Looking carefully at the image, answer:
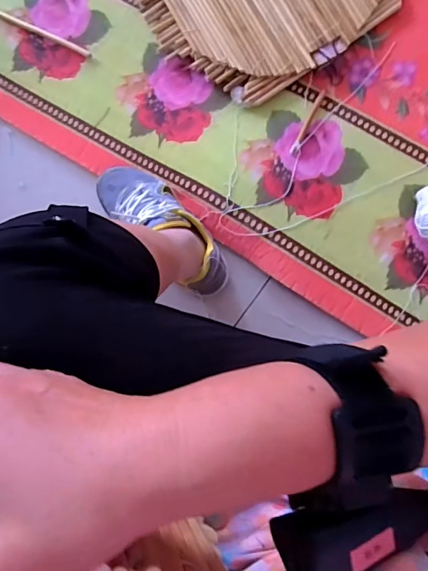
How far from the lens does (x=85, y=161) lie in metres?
0.73

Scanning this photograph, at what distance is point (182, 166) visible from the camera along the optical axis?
2.312 feet

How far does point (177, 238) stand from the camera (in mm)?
597

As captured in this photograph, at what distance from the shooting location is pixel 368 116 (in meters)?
0.72

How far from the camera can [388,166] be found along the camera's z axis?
2.345 feet

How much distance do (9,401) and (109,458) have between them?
0.167 ft

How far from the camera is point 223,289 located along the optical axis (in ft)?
2.34

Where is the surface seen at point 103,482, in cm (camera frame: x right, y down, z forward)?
(-3.9, 7.0, 15.1)

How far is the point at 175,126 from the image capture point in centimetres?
71.4

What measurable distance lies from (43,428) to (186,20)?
2.356ft

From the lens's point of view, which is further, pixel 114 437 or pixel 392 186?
pixel 392 186

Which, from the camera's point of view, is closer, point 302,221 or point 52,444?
point 52,444

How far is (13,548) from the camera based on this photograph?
0.14 meters

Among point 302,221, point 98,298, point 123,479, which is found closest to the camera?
point 123,479

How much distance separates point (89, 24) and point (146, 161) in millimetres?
252

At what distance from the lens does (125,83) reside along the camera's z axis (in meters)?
0.73

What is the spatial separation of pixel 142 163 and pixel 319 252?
31.0 centimetres

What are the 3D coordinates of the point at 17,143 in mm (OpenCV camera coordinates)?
(-331, -237, 738)

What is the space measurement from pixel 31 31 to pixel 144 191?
0.36m

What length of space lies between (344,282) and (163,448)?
575mm

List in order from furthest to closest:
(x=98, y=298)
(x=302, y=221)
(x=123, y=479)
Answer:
(x=302, y=221) → (x=98, y=298) → (x=123, y=479)

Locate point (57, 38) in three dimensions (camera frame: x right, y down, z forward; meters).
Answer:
(-0.262, -0.407, 0.743)
